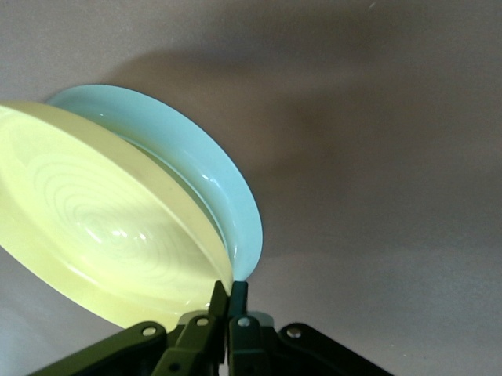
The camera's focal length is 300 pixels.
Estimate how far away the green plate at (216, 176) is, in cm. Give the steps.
Actual span ≈ 13.9 cm
Edge pixels: (91, 84), (262, 246)
Span in pixels = √((262 - 91)² + (246 - 84)²) = 236 px
Depth = focal length · actual span / span in pixels = 300 · 13.9 / 236 = 17.7 cm
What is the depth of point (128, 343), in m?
0.10
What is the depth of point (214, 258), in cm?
13.3
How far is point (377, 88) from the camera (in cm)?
12.7
